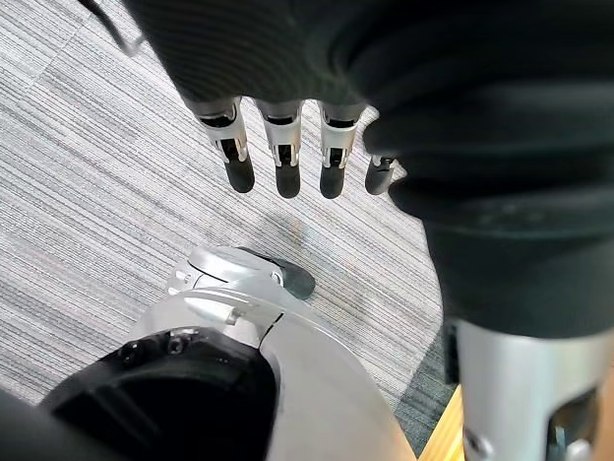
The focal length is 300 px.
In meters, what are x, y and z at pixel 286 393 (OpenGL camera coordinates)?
(-0.008, -0.066, -0.118)

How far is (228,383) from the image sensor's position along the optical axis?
0.391ft

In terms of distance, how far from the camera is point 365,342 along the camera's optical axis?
0.629 meters

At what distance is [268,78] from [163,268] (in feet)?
1.833

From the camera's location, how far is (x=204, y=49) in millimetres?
78

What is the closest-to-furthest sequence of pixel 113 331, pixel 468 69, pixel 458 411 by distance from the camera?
pixel 468 69, pixel 458 411, pixel 113 331

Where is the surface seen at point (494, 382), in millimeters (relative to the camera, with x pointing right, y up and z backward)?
(38, -31, -58)

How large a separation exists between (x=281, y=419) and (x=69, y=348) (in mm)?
611

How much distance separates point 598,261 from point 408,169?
0.108 feet

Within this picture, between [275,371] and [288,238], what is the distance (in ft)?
1.580

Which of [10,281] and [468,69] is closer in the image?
[468,69]

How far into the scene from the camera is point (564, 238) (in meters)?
0.043

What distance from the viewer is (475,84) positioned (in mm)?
39

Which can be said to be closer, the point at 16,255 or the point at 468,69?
the point at 468,69

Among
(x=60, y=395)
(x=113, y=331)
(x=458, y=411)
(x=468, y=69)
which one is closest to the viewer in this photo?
(x=468, y=69)

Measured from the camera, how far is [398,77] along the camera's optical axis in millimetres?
46

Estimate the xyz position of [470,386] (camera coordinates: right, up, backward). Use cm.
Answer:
(3.5, -3.4, -6.2)

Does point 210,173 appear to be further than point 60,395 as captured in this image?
Yes

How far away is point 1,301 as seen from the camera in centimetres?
51.9

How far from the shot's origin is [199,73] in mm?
88

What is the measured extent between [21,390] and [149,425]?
63.7cm

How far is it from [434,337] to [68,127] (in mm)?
841

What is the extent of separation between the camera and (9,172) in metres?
0.531
